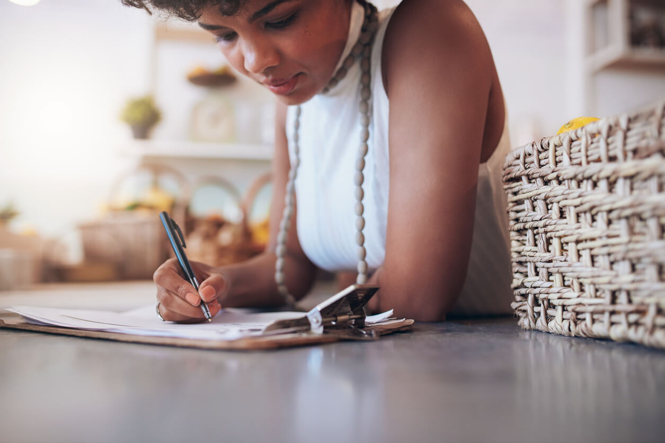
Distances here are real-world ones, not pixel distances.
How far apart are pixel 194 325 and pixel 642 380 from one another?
1.41 feet

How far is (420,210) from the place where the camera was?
27.0 inches

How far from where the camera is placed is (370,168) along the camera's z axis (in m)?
0.85

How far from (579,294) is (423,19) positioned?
0.47m

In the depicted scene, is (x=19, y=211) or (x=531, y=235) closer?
(x=531, y=235)

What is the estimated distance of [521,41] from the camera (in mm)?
2752

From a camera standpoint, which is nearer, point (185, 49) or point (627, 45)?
point (627, 45)

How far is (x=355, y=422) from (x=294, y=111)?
32.0 inches

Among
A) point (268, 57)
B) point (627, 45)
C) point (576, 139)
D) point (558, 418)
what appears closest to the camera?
point (558, 418)

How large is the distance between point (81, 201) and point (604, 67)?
2.89 m

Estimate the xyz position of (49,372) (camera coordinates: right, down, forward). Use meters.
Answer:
(-0.22, 0.12, 0.40)

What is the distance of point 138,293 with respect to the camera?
1.58m

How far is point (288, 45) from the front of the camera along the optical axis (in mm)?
702

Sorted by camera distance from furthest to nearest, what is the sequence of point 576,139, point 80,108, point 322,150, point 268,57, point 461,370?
point 80,108 → point 322,150 → point 268,57 → point 576,139 → point 461,370

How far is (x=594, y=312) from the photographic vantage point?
1.48ft

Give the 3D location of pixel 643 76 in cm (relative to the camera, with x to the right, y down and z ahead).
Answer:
(162, -75, 267)

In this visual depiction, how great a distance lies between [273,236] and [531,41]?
7.36 ft

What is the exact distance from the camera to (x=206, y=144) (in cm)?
284

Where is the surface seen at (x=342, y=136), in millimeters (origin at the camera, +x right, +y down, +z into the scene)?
(17, -152, 916)

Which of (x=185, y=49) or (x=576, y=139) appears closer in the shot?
(x=576, y=139)

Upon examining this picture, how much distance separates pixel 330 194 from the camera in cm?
93

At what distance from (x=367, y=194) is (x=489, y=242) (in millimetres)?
217

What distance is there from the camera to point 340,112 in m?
0.90
